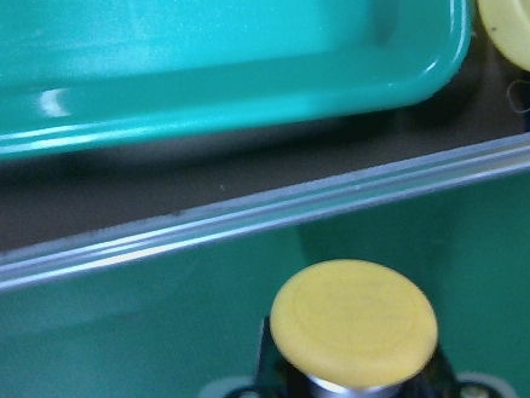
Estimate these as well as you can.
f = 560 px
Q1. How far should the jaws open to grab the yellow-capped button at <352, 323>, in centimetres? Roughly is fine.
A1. 4 cm

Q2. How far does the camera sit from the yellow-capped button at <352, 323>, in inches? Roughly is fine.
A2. 5 in

